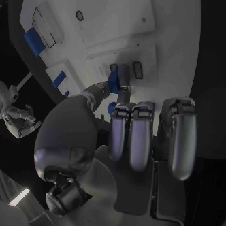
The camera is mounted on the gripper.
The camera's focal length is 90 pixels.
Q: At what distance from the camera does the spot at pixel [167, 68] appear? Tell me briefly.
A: Roughly 10.4 cm.
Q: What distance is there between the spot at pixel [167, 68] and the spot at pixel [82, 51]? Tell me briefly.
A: Straight line: 14.2 cm.
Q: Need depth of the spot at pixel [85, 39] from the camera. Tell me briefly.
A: 11.7 cm, roughly.
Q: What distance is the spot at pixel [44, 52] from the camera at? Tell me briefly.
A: Around 20.3 cm.
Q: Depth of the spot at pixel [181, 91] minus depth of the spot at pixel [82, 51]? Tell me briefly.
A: -3.2 cm.
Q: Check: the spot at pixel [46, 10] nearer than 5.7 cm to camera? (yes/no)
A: No.
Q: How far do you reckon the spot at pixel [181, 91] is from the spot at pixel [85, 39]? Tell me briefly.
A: Looks like 15.6 cm.
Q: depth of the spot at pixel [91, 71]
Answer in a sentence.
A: Its depth is about 17.8 cm.
